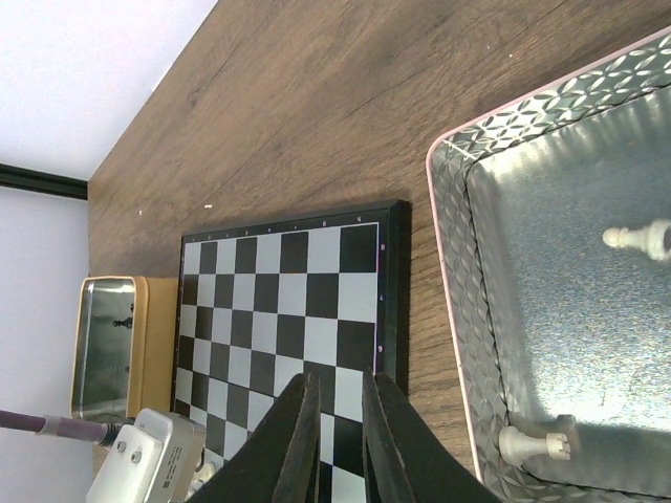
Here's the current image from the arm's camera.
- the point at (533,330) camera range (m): 0.21
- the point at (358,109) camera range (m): 0.31
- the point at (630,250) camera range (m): 0.18
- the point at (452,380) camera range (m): 0.24
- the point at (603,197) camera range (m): 0.19
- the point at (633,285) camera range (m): 0.18
